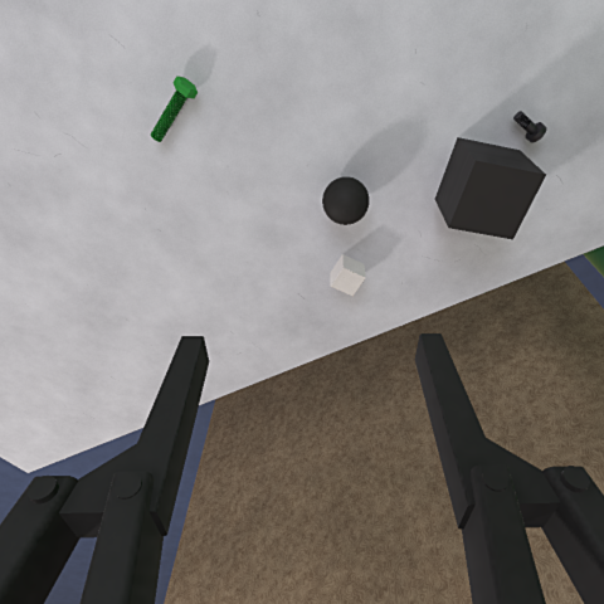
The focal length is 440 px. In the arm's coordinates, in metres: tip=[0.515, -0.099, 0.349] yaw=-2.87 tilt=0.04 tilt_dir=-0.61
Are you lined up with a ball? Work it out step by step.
Ball: at (345, 200)
Where the gripper would land: (320, 99)
Gap right in the image ≈ 0.021 m
Gap up in the image ≈ -0.067 m
Image right, in the arm's axes = (cos(yaw), sin(yaw)) = (cos(-2.87), sin(-2.87)) = (-0.963, -0.268)
Image up, in the arm's axes = (-sin(yaw), cos(yaw)) = (0.268, -0.963)
Move = gap right × image right + gap up × image up = 0.021 × (-0.963, -0.268) + (-0.067) × (0.268, -0.963) = (-0.038, 0.059) m
New position = tip + move = (0.515, -0.099) + (-0.038, 0.059) = (0.477, -0.040) m
Distance to move = √((-0.038)² + 0.059²) = 0.070 m
Lined up (within 0.02 m)? 0.070 ≥ 0.02, so no
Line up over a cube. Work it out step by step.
Cube: at (347, 274)
Where the gripper would land: (320, 99)
Gap right in the image ≈ 0.027 m
Gap up in the image ≈ -0.147 m
Image right, in the arm's axes = (cos(yaw), sin(yaw)) = (cos(-2.87), sin(-2.87)) = (-0.963, -0.268)
Image up, in the arm's axes = (-sin(yaw), cos(yaw)) = (0.268, -0.963)
Move = gap right × image right + gap up × image up = 0.027 × (-0.963, -0.268) + (-0.147) × (0.268, -0.963) = (-0.065, 0.134) m
New position = tip + move = (0.515, -0.099) + (-0.065, 0.134) = (0.450, 0.035) m
Distance to move = √((-0.065)² + 0.134²) = 0.149 m
Lined up already (within 0.02 m)? 0.149 ≥ 0.02, so no
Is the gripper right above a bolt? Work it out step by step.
Bolt: at (174, 106)
Where the gripper would land: (320, 99)
Gap right in the image ≈ -0.111 m
Gap up in the image ≈ -0.003 m
Image right, in the arm's axes = (cos(yaw), sin(yaw)) = (cos(-2.87), sin(-2.87)) = (-0.963, -0.268)
Image up, in the arm's axes = (-sin(yaw), cos(yaw)) = (0.268, -0.963)
Move = gap right × image right + gap up × image up = -0.111 × (-0.963, -0.268) + (-0.003) × (0.268, -0.963) = (0.106, 0.033) m
New position = tip + move = (0.515, -0.099) + (0.106, 0.033) = (0.621, -0.066) m
Distance to move = √(0.106² + 0.033²) = 0.111 m
Lined up (within 0.02 m)? 0.111 ≥ 0.02, so no
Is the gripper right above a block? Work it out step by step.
Block: at (487, 189)
Where the gripper would land: (320, 99)
Gap right in the image ≈ 0.126 m
Gap up in the image ≈ -0.048 m
Image right, in the arm's axes = (cos(yaw), sin(yaw)) = (cos(-2.87), sin(-2.87)) = (-0.963, -0.268)
Image up, in the arm's axes = (-sin(yaw), cos(yaw)) = (0.268, -0.963)
Move = gap right × image right + gap up × image up = 0.126 × (-0.963, -0.268) + (-0.048) × (0.268, -0.963) = (-0.134, 0.012) m
New position = tip + move = (0.515, -0.099) + (-0.134, 0.012) = (0.381, -0.087) m
Distance to move = √((-0.134)² + 0.012²) = 0.135 m
Lined up (within 0.02 m)? 0.135 ≥ 0.02, so no
